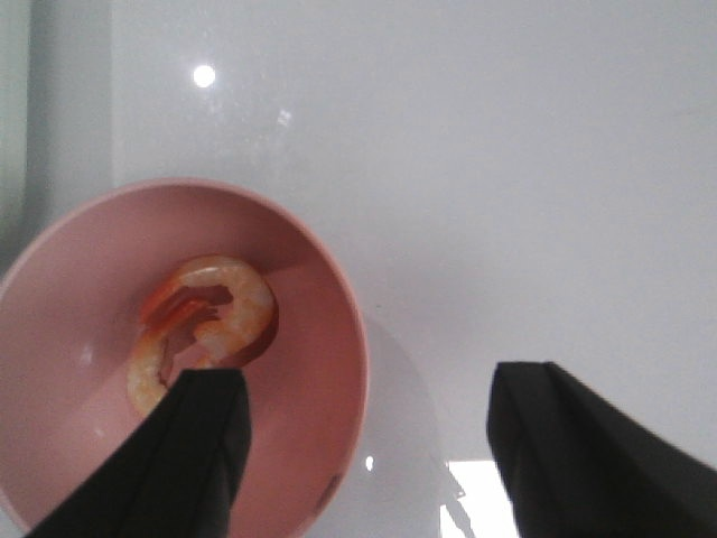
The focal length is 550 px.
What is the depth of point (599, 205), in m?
0.248
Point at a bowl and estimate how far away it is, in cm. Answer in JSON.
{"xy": [73, 290], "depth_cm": 21.0}
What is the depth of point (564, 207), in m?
0.249
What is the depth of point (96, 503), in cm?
8.3
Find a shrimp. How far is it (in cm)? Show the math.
Location: (232, 327)
Opposite edges: (130, 362), (259, 275)
Size in pixels = sqrt((259 - 130)^2 + (362 - 275)^2) = 156 px
Real size: about 6.5 cm
Depth = focal length * real size / size in pixels = 550 * 6.5 / 156 = 22.9 cm
